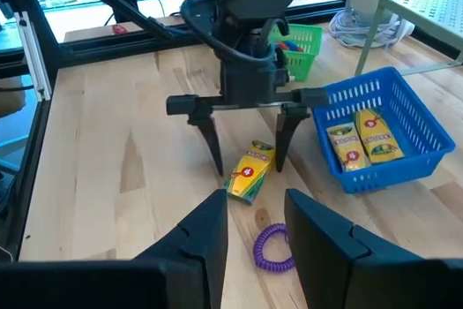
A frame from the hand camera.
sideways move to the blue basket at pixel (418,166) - 18 cm right
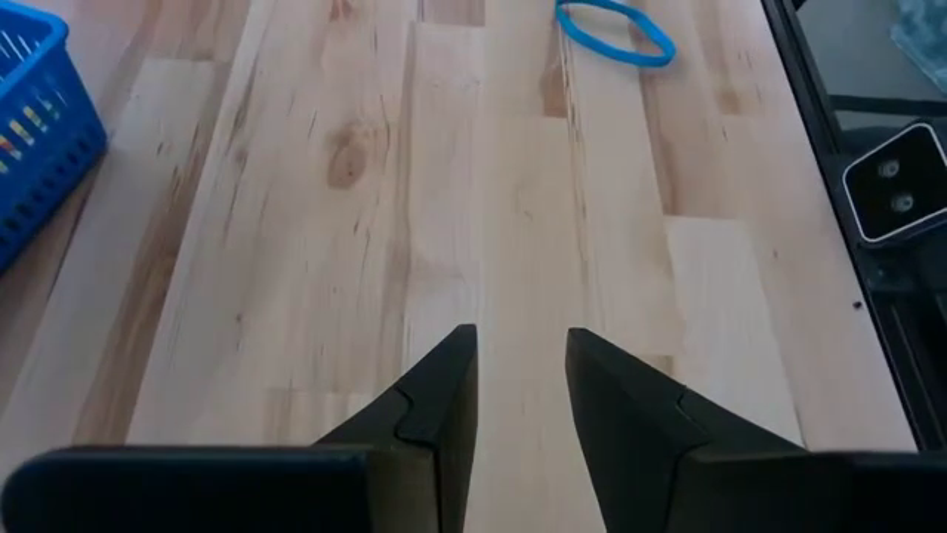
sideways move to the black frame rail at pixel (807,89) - 18 cm right
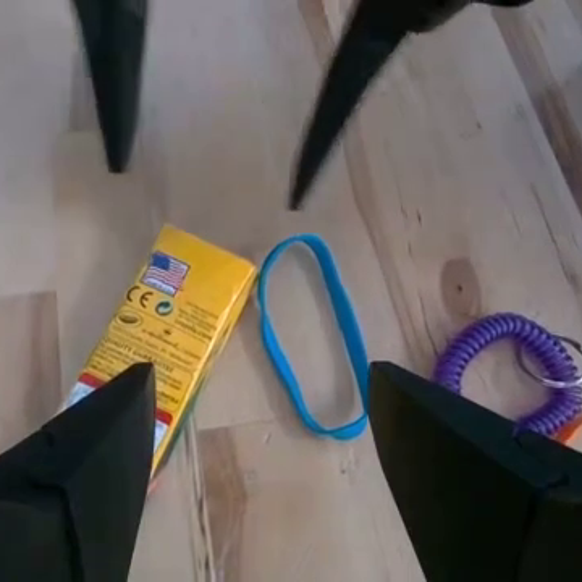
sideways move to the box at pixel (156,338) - 3 cm left
